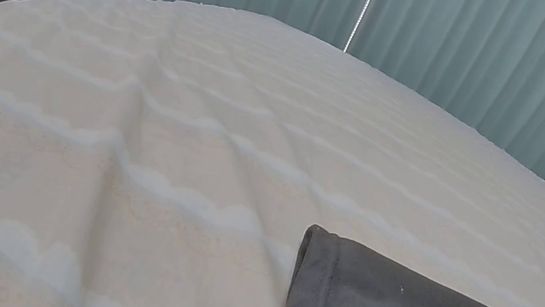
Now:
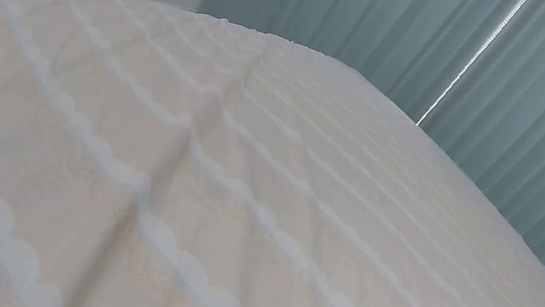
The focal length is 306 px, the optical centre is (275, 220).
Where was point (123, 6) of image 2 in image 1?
[28, 7]
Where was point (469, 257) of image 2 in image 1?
[435, 149]
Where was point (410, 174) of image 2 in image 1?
[356, 90]
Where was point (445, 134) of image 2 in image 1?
[373, 54]
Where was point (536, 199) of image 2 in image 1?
[477, 91]
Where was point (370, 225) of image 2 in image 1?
[339, 134]
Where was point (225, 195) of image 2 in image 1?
[197, 134]
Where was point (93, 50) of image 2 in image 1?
[14, 49]
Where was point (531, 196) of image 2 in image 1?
[471, 90]
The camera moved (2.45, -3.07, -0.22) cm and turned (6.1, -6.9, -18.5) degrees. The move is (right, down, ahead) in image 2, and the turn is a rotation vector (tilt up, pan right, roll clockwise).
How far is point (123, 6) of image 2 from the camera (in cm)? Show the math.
In image 1: (28, 7)
Lens distortion: too large to triangulate
Depth by eye ≈ 33.9 cm
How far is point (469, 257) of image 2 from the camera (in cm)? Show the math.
In image 1: (435, 149)
Lens distortion: too large to triangulate
Depth by eye ≈ 43.4 cm
